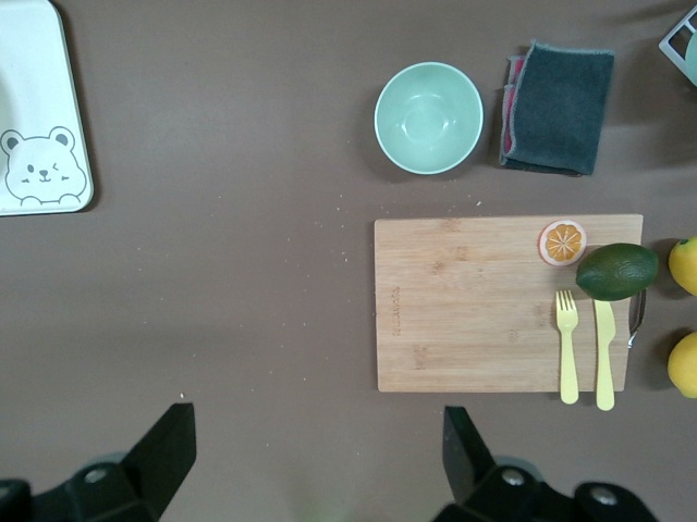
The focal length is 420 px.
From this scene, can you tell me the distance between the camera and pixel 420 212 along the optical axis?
54.3 cm

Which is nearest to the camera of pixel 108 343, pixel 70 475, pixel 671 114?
pixel 671 114

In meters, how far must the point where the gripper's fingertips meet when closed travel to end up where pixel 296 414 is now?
0.49

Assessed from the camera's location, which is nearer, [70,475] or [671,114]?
[671,114]

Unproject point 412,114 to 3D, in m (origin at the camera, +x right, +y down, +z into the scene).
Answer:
(0.073, -0.178, 0.504)

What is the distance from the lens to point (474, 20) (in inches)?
19.45

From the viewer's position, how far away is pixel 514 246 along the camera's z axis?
0.53 meters

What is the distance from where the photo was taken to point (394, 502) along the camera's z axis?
0.64 m

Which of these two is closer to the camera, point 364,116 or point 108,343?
point 364,116

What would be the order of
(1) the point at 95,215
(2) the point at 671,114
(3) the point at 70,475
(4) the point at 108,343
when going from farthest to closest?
(3) the point at 70,475, (4) the point at 108,343, (1) the point at 95,215, (2) the point at 671,114

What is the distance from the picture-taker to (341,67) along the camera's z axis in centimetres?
51.5

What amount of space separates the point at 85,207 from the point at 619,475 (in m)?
0.84

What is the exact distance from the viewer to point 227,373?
24.11 inches

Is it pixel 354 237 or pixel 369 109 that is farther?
pixel 354 237

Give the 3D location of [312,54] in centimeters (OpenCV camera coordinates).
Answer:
(-4.8, -25.6, 51.5)

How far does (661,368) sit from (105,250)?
30.69 inches

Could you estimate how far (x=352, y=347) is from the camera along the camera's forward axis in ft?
1.93

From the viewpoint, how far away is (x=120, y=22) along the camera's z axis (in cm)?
52.4

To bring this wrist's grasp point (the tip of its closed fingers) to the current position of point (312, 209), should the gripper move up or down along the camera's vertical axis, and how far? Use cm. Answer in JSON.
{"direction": "up", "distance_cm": 13.0}

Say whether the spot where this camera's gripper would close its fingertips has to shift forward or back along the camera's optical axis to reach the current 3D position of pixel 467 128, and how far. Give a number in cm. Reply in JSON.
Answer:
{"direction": "forward", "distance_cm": 31.8}

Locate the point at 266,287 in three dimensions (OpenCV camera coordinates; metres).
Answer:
(-0.117, 0.034, 0.581)

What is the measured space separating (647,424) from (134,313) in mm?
739

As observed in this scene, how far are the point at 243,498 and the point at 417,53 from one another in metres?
0.69

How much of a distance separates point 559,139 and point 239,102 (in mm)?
392

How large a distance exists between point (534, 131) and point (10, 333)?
778 mm

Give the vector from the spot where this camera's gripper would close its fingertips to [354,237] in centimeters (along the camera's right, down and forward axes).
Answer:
(1.5, -9.3, 39.3)

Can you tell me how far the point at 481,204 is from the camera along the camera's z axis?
535mm
